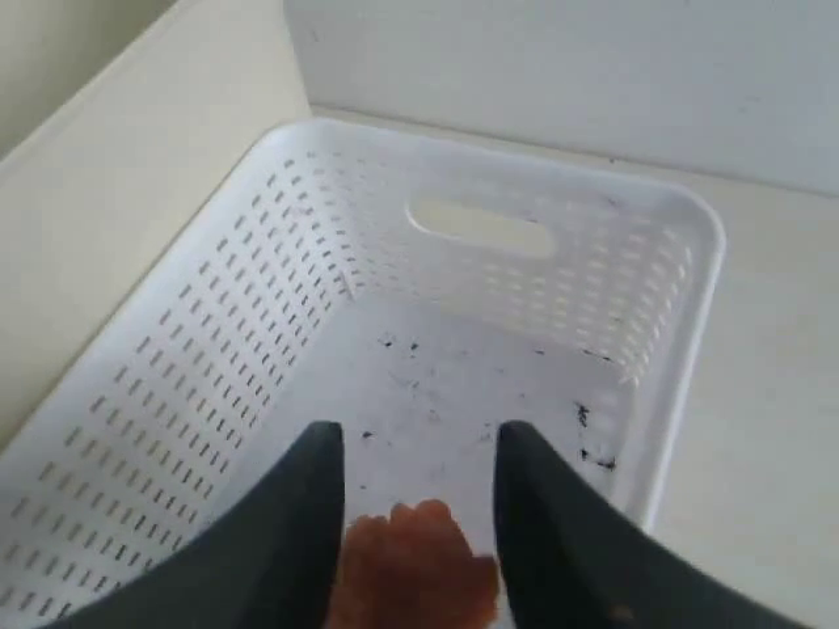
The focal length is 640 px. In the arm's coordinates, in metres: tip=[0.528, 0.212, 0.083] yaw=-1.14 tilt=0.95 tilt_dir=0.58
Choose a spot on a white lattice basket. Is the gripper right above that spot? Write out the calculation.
White lattice basket: at (251, 275)
Going straight down, the gripper lands at: (483, 571)
Error right in the image ≈ -0.069 m
Error up in the image ≈ 0.086 m
Image right, in the arm's axes = (cos(yaw), sin(yaw)) = (cos(-1.14), sin(-1.14)) = (0.418, -0.909)
Image up, in the arm's axes = (-sin(yaw), cos(yaw)) = (0.909, 0.418)
Move = error right × image right + error up × image up = -0.069 × (0.418, -0.909) + 0.086 × (0.909, 0.418) = (0.049, 0.099) m
Goal = tip + move = (0.528, 0.212) + (0.049, 0.099) = (0.577, 0.311) m
Distance to move = √(0.049² + 0.099²) = 0.110 m
Lined up (within 0.02 m)? 0.110 ≥ 0.02, so no
